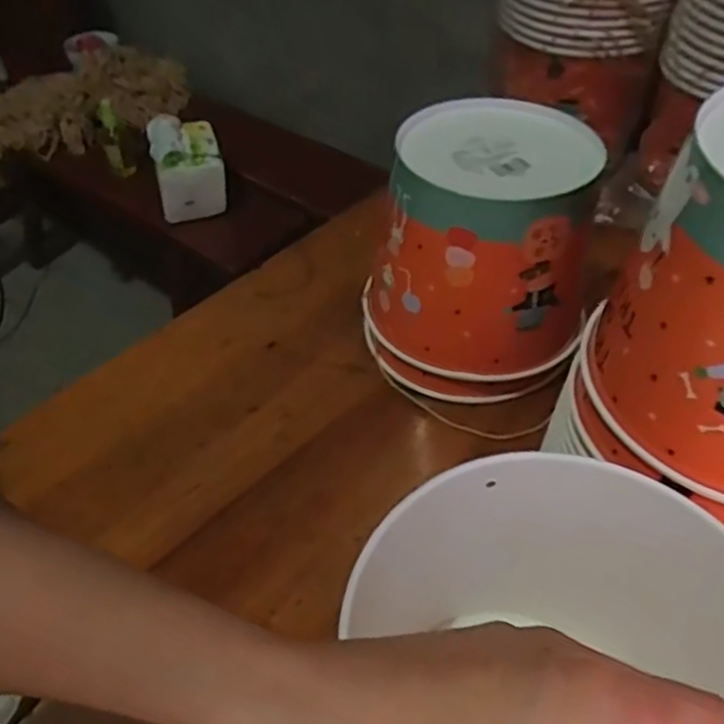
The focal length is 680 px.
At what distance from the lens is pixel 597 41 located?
57.5 cm

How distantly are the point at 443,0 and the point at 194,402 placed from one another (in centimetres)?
85.1

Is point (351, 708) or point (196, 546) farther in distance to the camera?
point (196, 546)

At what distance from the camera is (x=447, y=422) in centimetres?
48.5

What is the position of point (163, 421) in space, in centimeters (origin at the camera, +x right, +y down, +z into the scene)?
(-14.3, 4.2, 48.1)

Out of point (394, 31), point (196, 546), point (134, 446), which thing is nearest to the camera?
point (196, 546)

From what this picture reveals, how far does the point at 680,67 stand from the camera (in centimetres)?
54.6

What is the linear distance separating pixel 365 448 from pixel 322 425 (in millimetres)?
35

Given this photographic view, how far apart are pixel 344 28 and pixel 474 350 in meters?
0.95

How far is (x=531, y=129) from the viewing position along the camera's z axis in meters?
0.46

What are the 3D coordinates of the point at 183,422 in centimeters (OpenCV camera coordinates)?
(-12.8, 4.3, 48.0)

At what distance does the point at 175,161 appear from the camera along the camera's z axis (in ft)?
3.04

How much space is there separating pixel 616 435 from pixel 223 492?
24.3 centimetres

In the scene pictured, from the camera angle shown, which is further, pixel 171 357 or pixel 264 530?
pixel 171 357

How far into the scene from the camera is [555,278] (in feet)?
1.44

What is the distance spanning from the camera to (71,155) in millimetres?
1131

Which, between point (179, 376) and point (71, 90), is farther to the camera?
point (71, 90)

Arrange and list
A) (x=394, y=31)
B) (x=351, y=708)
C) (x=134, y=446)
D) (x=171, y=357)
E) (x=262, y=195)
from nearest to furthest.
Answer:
(x=351, y=708)
(x=134, y=446)
(x=171, y=357)
(x=262, y=195)
(x=394, y=31)

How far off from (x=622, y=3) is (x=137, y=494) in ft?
1.72

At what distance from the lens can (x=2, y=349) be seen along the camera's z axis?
4.710ft

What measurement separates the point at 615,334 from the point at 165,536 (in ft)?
0.94

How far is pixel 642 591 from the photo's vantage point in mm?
290

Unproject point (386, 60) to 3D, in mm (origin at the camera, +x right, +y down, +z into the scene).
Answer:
(43, -528, 1195)
